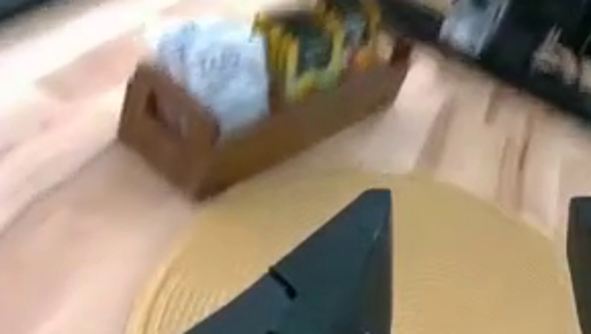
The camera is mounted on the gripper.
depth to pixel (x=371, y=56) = 0.527 metres.
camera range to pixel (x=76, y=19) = 0.544 metres.
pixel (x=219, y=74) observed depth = 0.419 metres.
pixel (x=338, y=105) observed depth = 0.508 metres.
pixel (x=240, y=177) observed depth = 0.457 metres.
